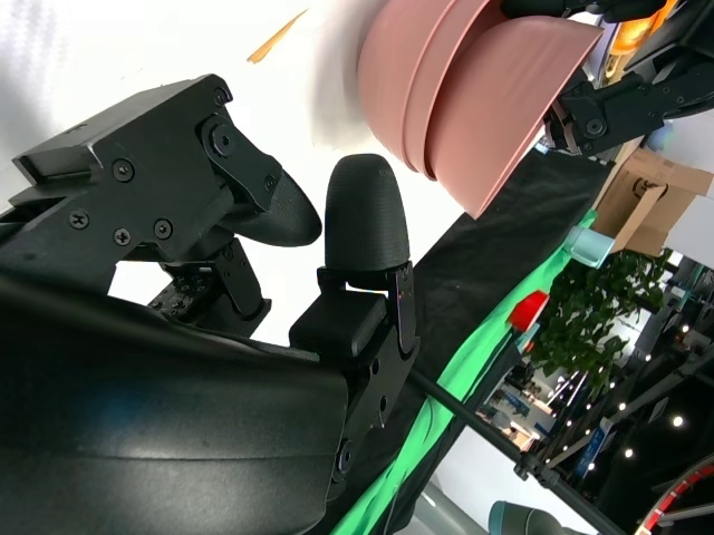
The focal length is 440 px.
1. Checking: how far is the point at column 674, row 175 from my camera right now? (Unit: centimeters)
169.2 centimeters, roughly.
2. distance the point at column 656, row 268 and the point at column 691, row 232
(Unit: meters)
It comes to 1.746 meters.
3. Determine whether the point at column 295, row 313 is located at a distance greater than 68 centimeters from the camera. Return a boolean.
false
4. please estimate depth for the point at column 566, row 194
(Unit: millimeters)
The camera is 961 millimeters from the point at column 566, row 194.
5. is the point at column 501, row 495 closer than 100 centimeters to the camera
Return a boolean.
false
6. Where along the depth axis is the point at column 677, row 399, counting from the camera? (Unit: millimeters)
About 4621 millimeters.
